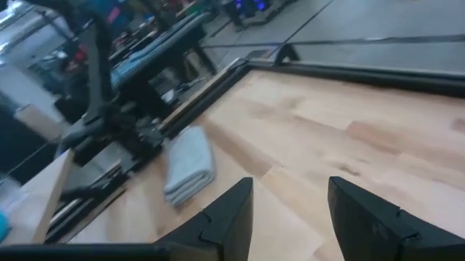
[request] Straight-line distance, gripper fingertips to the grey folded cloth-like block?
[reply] 427 mm
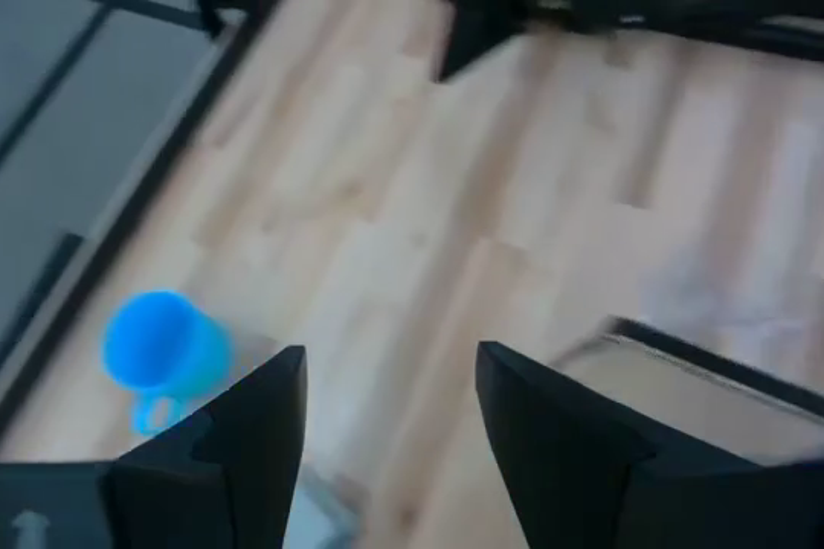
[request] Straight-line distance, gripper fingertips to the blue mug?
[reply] 420 mm
